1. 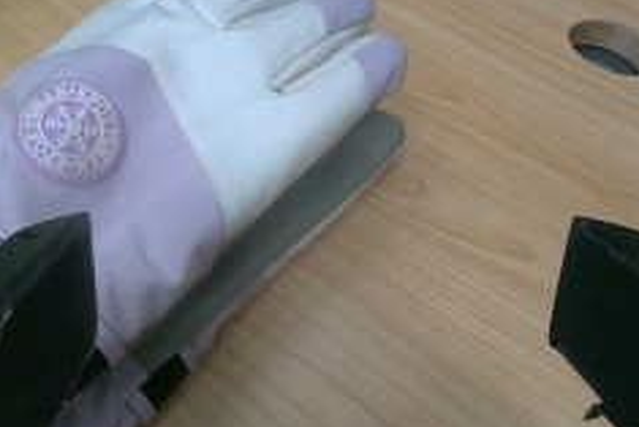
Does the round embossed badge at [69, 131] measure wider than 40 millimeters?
no
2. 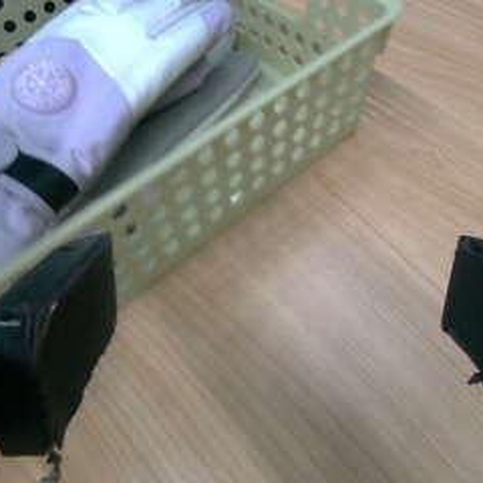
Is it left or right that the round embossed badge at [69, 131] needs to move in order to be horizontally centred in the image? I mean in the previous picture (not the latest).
right
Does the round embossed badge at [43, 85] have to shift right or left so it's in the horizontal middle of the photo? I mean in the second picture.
right
